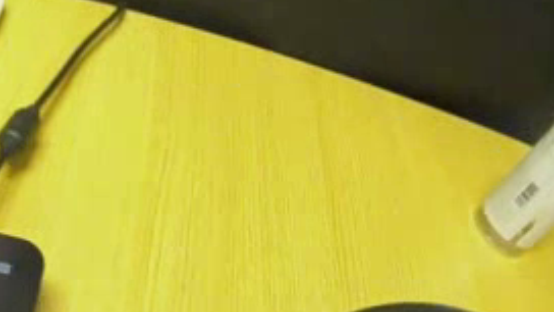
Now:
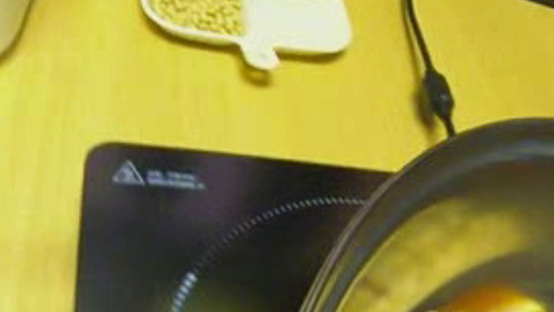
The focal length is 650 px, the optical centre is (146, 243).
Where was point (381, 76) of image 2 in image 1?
out of view
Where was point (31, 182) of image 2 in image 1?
out of view
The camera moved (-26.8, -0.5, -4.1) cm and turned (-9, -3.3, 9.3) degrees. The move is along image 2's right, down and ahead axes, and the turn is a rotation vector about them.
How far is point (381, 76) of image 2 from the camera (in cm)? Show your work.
Same point in image 1: out of view, so can't triangulate
Depth: about 43.3 cm
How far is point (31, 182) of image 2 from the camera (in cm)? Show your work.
Same point in image 1: out of view, so can't triangulate
Depth: about 34.1 cm
